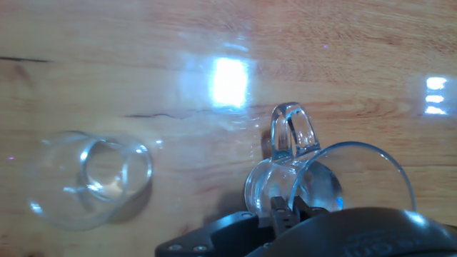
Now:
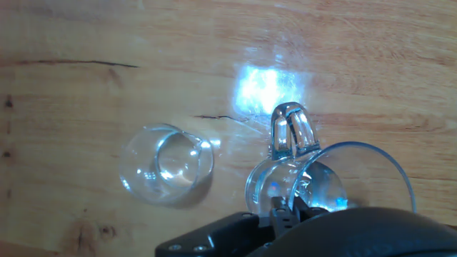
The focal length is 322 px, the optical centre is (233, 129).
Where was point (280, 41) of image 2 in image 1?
[217, 24]
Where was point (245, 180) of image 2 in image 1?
[190, 185]
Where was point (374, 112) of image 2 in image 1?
[324, 99]
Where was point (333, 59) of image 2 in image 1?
[277, 43]
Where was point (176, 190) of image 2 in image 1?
[110, 203]
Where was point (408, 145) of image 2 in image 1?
[360, 132]
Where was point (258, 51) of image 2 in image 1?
[193, 37]
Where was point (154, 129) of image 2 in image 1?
[78, 135]
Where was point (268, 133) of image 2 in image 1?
[211, 129]
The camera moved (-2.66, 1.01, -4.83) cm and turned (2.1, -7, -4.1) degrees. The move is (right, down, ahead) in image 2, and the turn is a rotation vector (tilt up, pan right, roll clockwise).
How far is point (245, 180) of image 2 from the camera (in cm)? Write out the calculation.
Match in image 1: (190, 185)
Lens distortion: small
Corrected for the turn = (190, 185) rotated by (-2.1, 7, 4.1) degrees = (225, 195)
Disparity in x = 225 − 245 = -20 px
Pixels from centre = 225 − 233 = -8 px
Depth = (focal length × move right − pixels from centre × move ahead) / disparity = (322 × (-2.66) − (-8) × (-4.83)) / (-20) = (-856.52 − 38.64) / (-20) = -895.16 / (-20) = 44.8 cm
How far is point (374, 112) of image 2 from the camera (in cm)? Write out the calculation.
Match in image 1: (324, 99)
Lens distortion: small
Corrected for the turn = (324, 99) rotated by (-2.1, 7, 4.1) degrees = (370, 118)
Disparity in y = 118 − 112 = 6 px, too small to triangulate
Depth ≈ 42.5 cm
